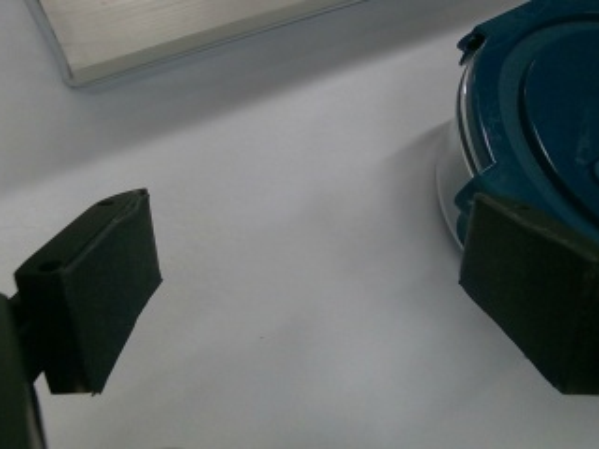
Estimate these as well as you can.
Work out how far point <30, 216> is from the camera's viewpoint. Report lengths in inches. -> 7 inches.
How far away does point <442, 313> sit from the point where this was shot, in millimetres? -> 188 millimetres.
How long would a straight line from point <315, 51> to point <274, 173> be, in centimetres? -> 9 centimetres.
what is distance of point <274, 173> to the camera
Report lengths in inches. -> 8 inches.
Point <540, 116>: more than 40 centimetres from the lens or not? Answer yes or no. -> No.
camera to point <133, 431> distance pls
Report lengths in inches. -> 6 inches.
